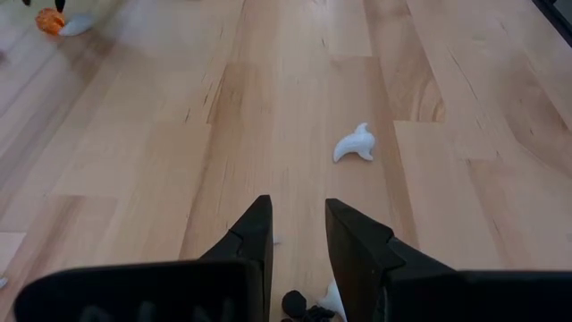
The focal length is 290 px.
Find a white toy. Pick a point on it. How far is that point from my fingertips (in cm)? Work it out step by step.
Where the fingertips would meet: pixel (314, 214), depth ≈ 11.0 cm
White toy: pixel (358, 143), depth ≈ 20.1 cm
Forward = object depth - fingertip depth = 20.1 - 11.0 = 9.1 cm
Right of the fingertips ≈ 3.9 cm
Down from the fingertips ≈ -3.3 cm
Total distance = √(forward² + right² + down²) = √(9.1² + 3.9² + (-3.3)²) = 10.4 cm
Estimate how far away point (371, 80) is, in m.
0.250
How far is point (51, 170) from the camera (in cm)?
19.4
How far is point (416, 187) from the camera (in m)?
0.192
